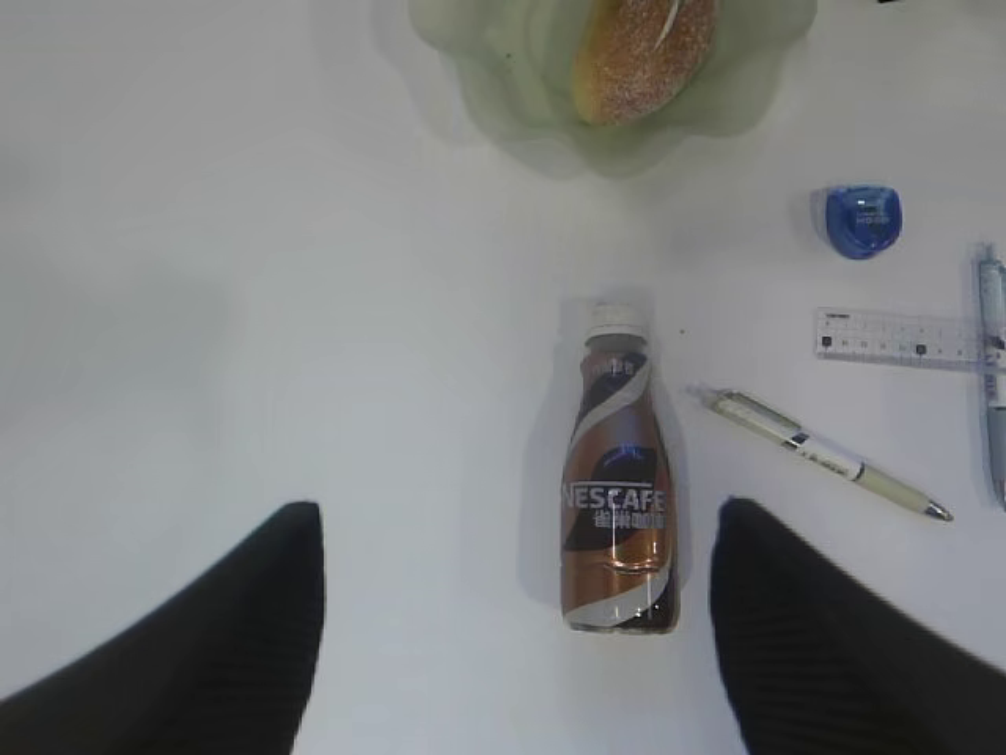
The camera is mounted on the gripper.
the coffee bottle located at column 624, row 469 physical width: 5.3 cm
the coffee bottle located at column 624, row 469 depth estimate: 37.4 cm
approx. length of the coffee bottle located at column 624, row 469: 16.3 cm
